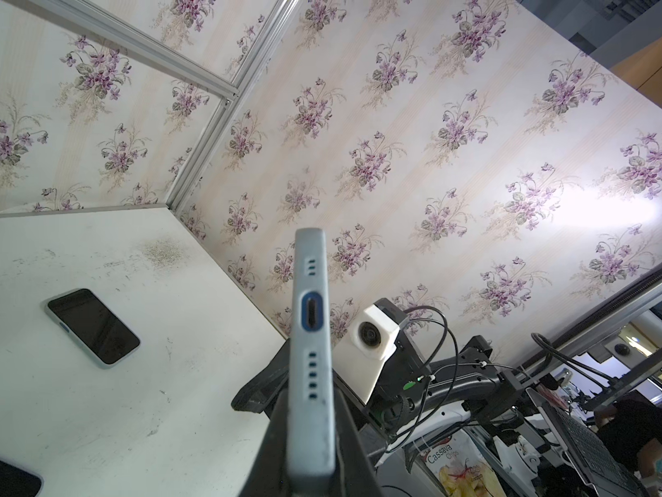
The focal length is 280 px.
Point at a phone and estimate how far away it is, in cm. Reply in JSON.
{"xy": [83, 316], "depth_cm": 48.5}
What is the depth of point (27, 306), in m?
0.449
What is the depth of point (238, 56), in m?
0.751
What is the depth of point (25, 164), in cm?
53.9
